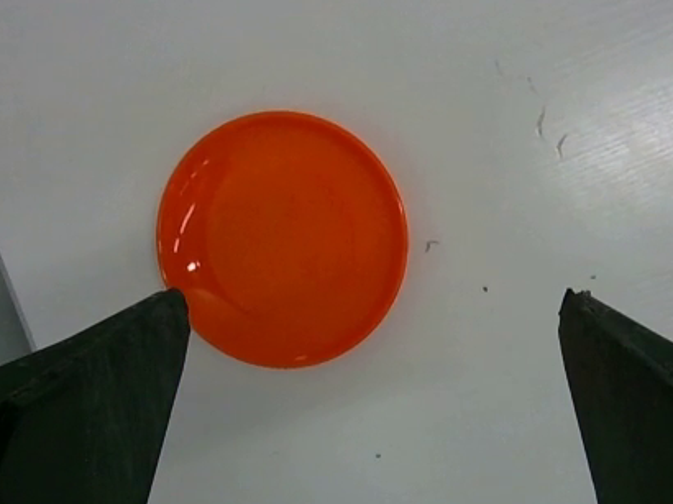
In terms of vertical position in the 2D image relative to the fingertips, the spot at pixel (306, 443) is further down.
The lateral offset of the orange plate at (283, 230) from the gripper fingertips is 2.4 inches left.
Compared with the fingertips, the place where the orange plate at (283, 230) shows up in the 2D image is higher.
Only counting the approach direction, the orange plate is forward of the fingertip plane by 6.5 inches.
